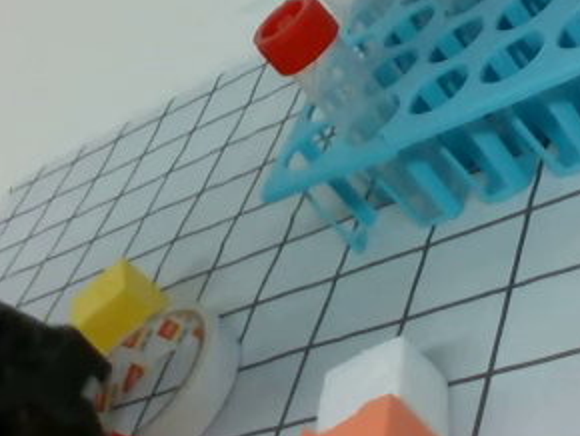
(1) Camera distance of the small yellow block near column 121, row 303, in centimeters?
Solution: roughly 56.2 cm
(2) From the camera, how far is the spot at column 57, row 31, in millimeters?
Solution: roughly 825 mm
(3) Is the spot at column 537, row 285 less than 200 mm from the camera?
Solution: no
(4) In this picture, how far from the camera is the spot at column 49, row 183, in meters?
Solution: roughly 0.875 m
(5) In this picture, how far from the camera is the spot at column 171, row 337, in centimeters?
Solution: roughly 55.8 cm
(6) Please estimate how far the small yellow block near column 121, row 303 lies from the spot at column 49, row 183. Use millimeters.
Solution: roughly 334 mm
